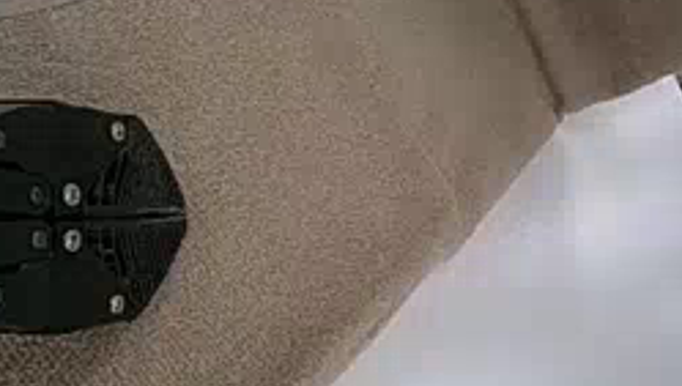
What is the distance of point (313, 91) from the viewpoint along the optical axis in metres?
0.28

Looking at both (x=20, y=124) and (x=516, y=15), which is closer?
(x=20, y=124)

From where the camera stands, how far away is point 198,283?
20.9 cm

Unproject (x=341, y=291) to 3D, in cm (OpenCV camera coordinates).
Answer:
(0.0, 4.1, 24.6)

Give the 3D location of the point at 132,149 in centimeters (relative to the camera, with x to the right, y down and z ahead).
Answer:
(-6.1, -1.3, 18.0)

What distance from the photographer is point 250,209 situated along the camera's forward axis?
23.4cm

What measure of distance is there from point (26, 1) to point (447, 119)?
21.6cm

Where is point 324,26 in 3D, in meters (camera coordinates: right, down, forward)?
(-0.007, -0.081, 0.293)

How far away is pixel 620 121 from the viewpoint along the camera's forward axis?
1.661ft

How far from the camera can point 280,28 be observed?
0.894ft

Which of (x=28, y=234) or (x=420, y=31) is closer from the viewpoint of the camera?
(x=28, y=234)

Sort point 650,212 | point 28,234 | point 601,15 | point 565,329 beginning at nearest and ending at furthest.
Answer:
point 28,234
point 565,329
point 601,15
point 650,212

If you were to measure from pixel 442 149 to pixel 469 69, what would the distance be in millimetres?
72

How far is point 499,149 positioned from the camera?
35.9 cm

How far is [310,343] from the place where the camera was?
22.8 cm

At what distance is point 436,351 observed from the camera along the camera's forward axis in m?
0.26

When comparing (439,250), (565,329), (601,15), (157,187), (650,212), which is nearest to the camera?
(157,187)

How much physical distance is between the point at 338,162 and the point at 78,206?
0.14m

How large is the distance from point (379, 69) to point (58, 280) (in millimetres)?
210

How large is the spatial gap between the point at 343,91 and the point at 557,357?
0.19m

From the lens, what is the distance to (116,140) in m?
0.17

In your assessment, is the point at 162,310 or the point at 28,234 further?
the point at 162,310

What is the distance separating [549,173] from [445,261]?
14.0cm
